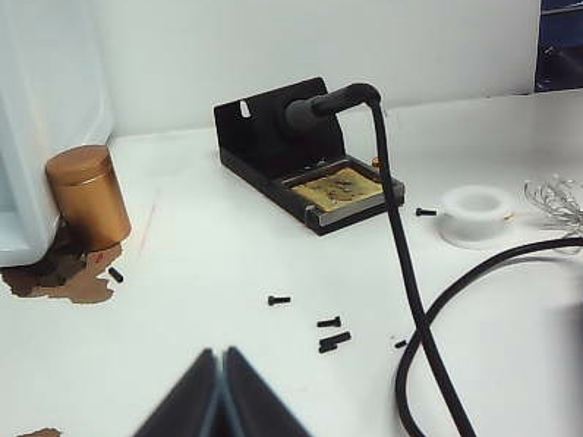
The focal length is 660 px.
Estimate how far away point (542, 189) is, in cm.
48.5
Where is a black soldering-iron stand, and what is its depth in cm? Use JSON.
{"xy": [309, 154], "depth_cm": 53.5}
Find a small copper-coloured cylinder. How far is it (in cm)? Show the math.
Position in the image: (90, 197)
Edges: (73, 149), (103, 250)
Apparent size = √((103 − 73)² + (250 − 149)²) = 105 px
Real size ≈ 7.7 cm
Distance = focal length × real size / apparent size = 660 × 7.7 / 105 = 48.4 cm
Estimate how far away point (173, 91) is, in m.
0.67
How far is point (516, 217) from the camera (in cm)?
45.7
